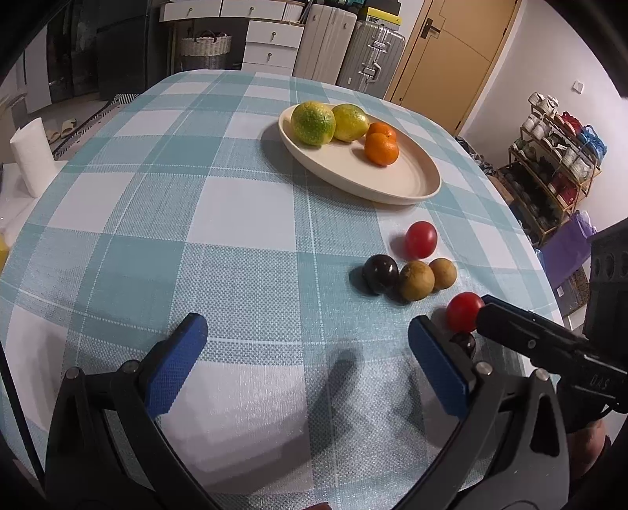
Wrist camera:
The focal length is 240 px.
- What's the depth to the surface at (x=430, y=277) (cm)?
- 15.0 centimeters
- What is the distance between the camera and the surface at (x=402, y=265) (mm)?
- 183 millimeters
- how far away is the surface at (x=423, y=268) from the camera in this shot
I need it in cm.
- 15.2 centimeters
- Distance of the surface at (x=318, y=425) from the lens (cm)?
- 10.0 centimeters
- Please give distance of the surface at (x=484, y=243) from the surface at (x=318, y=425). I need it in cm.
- 27.3 centimeters
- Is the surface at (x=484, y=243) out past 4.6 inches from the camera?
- Yes
